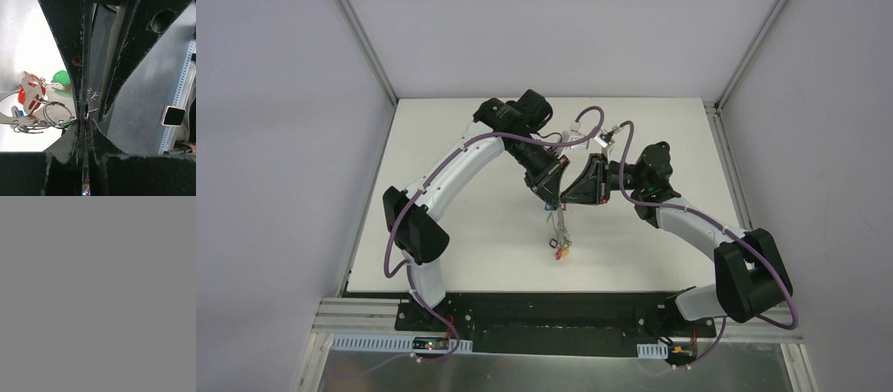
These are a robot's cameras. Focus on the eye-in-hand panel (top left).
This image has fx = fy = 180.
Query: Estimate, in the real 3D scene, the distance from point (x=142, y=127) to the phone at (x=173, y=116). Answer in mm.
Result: About 183 mm.
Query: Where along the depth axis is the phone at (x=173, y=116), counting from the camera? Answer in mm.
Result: About 733 mm.
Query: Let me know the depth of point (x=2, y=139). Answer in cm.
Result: About 33.4 cm.
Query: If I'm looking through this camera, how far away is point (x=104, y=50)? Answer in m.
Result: About 0.443 m.
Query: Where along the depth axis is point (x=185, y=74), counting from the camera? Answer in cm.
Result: About 73.9 cm.
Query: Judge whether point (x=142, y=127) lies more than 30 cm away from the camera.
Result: Yes.
